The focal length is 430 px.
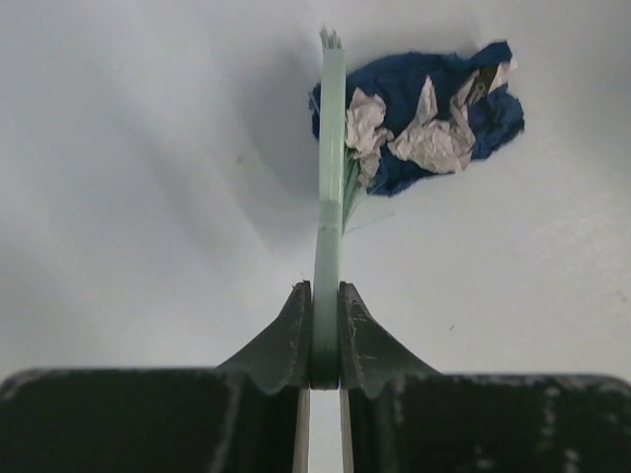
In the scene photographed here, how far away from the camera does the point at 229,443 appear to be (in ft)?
0.143

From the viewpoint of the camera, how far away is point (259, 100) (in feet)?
0.907

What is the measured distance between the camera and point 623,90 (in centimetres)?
25.6

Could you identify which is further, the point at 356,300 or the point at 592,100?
the point at 592,100

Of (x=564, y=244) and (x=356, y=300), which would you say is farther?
(x=564, y=244)

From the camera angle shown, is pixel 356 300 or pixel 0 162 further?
pixel 0 162

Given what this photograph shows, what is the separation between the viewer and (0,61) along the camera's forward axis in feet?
0.937

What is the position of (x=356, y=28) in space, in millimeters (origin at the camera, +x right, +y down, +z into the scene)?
(26, -130, 263)

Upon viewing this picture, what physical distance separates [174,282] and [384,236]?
0.152m

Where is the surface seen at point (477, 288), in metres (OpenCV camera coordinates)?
(0.111, 0.036, 0.289)

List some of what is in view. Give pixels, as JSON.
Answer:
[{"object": "mint-green brush", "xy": [331, 187]}]

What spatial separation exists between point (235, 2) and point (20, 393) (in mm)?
282

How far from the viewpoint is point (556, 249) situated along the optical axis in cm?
27.9

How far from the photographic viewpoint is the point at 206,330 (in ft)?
1.021

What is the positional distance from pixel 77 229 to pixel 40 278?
49 millimetres

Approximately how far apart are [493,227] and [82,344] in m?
0.308

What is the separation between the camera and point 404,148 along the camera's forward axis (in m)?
0.268

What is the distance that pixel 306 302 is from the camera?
125 millimetres
